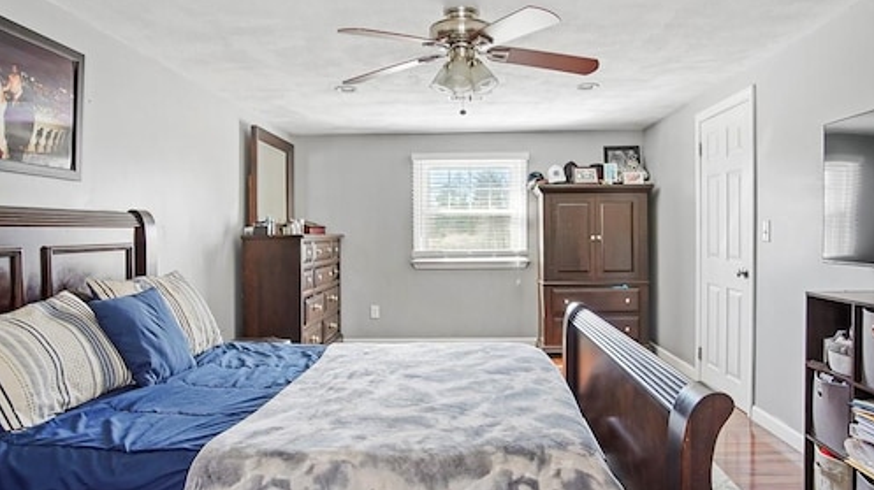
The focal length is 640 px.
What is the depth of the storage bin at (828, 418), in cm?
259.0
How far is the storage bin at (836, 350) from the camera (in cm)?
254.1
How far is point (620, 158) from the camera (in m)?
6.293
